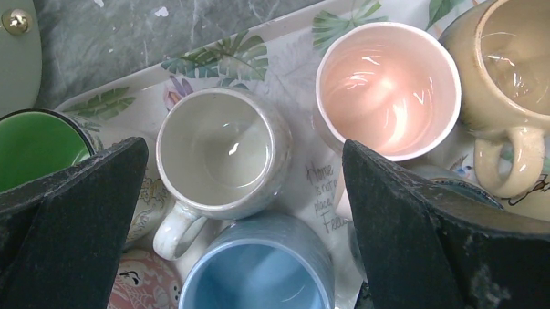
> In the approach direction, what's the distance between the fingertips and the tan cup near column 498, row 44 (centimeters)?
13.5 centimeters
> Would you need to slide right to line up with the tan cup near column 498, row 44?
Yep
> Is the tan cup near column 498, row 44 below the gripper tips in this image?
Nope
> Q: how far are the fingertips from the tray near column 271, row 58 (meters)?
0.186 meters
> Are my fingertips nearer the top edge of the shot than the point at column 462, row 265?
Yep
